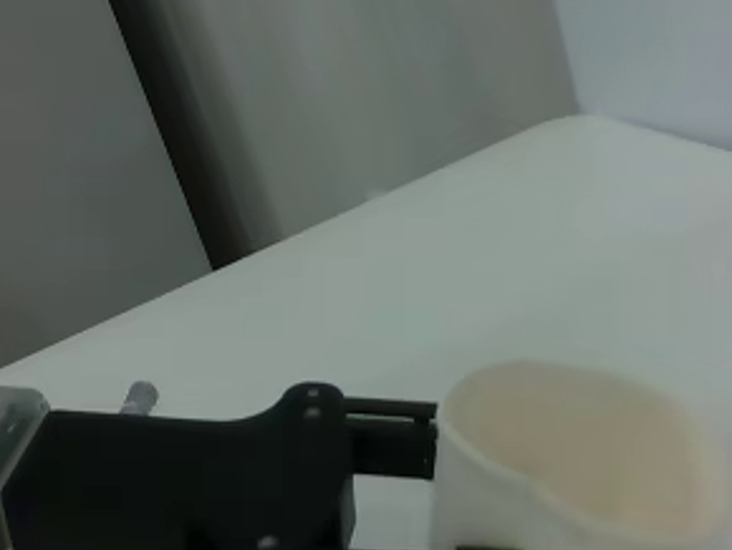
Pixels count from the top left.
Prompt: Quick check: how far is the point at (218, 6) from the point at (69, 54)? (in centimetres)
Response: About 30 centimetres

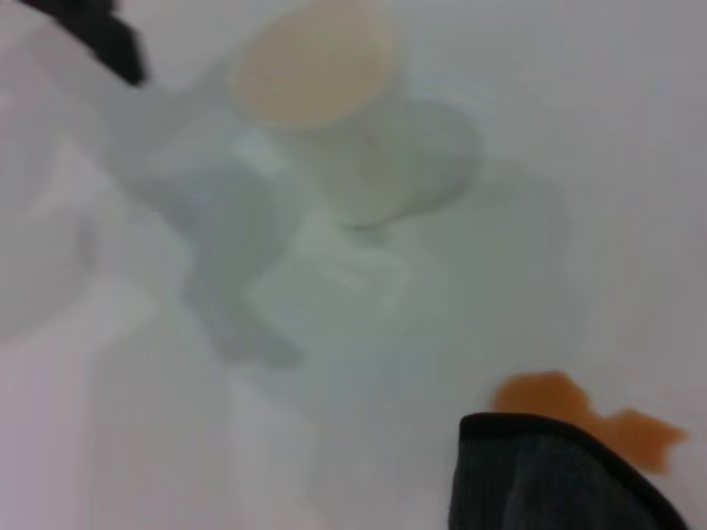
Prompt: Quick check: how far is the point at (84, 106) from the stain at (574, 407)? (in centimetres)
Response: About 36 centimetres

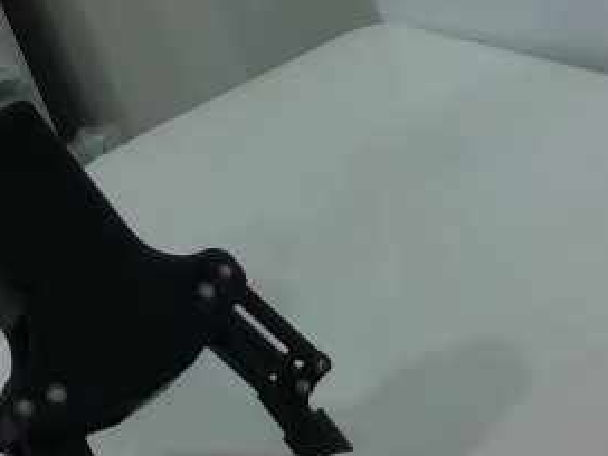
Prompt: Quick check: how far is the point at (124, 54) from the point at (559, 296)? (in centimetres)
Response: About 154 centimetres

